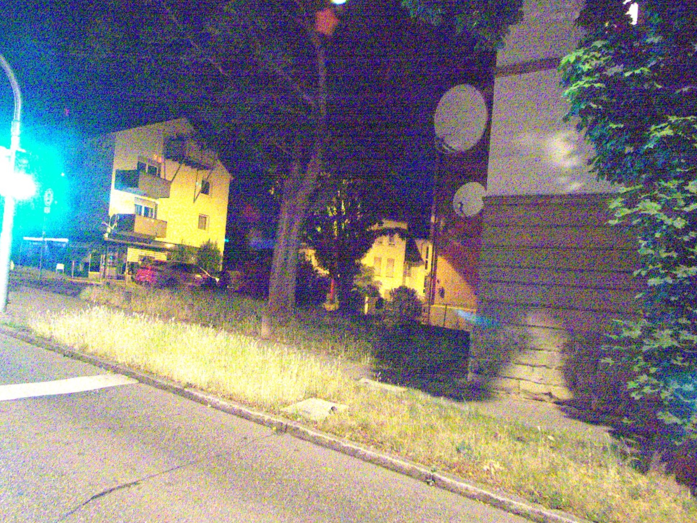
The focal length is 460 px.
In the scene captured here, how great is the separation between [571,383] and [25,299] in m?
12.3

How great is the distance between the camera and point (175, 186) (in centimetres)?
3292

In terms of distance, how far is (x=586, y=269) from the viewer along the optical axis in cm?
685

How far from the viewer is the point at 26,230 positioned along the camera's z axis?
32635 mm

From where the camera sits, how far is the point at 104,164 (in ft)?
94.6

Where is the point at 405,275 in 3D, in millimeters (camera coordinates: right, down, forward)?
(5306, 1311, 44210)

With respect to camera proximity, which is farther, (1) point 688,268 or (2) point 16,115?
(2) point 16,115

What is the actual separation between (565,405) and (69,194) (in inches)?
1299

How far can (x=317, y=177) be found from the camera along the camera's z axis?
38.2ft

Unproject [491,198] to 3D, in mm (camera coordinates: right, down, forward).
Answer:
(2241, -948, 7501)

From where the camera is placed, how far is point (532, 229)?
7.21 meters

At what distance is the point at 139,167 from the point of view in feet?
113

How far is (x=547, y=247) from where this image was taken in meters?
7.11

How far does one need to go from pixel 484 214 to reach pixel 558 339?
2.24m

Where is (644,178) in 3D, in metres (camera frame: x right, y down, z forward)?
(2.57, -0.69, 4.26)

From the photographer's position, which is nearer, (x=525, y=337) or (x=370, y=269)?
(x=525, y=337)

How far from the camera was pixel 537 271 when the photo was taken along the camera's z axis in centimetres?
712

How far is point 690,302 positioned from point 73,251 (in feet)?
111

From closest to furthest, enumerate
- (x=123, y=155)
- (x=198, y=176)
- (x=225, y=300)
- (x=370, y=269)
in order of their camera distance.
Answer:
(x=225, y=300)
(x=123, y=155)
(x=198, y=176)
(x=370, y=269)

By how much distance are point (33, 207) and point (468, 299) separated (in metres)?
30.9

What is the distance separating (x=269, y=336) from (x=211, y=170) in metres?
29.1

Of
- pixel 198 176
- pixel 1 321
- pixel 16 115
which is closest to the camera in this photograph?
pixel 1 321

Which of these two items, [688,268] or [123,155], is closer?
[688,268]
